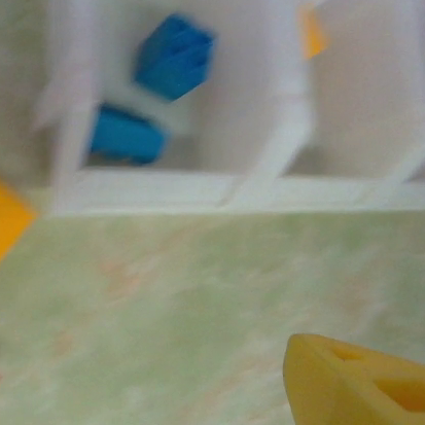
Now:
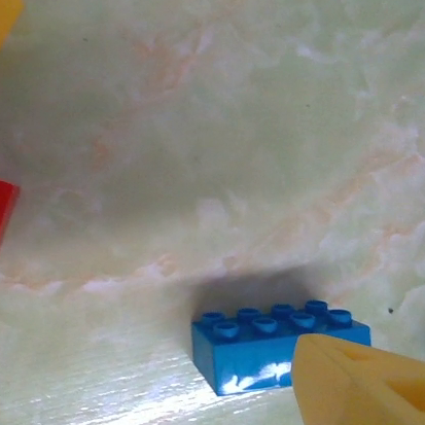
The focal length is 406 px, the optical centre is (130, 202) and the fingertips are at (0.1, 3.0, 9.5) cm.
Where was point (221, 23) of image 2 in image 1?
[162, 253]
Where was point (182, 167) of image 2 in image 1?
[119, 359]
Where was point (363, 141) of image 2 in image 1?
[241, 348]
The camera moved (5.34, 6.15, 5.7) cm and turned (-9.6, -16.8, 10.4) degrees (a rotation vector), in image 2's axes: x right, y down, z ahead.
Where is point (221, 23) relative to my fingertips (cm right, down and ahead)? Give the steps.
In image 1: (162, 253)
Lens distortion: small
Corrected for the turn = (162, 253) rotated by (9.6, 16.8, -10.4) degrees = (291, 167)
Shift in y = 167 - 23 = 144 px
Pixels from centre = 167 - 202 = -35 px
Depth = (focal length · move down - pixels from centre · move ahead) / shift = (406 · 6.15 - (-35) · 5.7) / 144 = (2496.9 - (-199.5)) / 144 = 2696.4 / 144 = 18.7 cm
Right of the camera = (x - centre x) · depth / focal length = (221 - 130) · 18.7 / 406 = 4.2 cm
Down from the camera = (y - centre y) · depth / focal length = (23 - 202) · 18.7 / 406 = -8.2 cm
Offset = (right, down, depth) - fingertips = (4.2, -8.2, 18.7) - (0.1, 3.0, 9.5) = (4.1, -11.2, 9.2) cm
Between the fingers? no
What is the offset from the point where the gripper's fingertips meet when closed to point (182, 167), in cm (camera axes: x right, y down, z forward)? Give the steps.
In image 1: (119, 359)
Lens distortion: small
Corrected for the turn = (119, 359) rotated by (9.6, 16.8, -10.4) degrees = (261, 279)
Shift in y = 279 - 167 = 112 px
Pixels from centre = 279 - 202 = 77 px
Depth = (focal length · move down - pixels from centre · move ahead) / shift = (406 · 6.15 - 77 · 5.7) / 112 = (2496.9 - 438.9) / 112 = 2058 / 112 = 18.4 cm
Right of the camera = (x - centre x) · depth / focal length = (182 - 130) · 18.4 / 406 = 2.4 cm
Down from the camera = (y - centre y) · depth / focal length = (167 - 202) · 18.4 / 406 = -1.6 cm
Offset = (right, down, depth) - fingertips = (2.4, -1.6, 18.4) - (0.1, 3.0, 9.5) = (2.3, -4.6, 8.9) cm
Between the fingers? no
